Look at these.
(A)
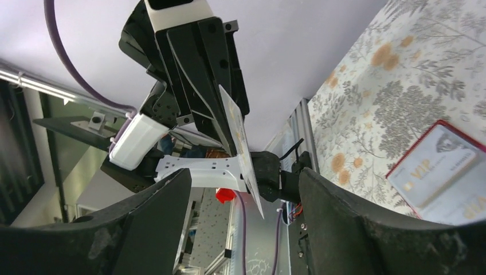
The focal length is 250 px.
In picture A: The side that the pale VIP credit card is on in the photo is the right.
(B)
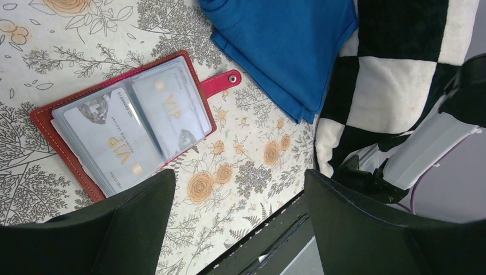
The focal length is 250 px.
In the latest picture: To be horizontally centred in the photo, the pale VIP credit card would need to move right.
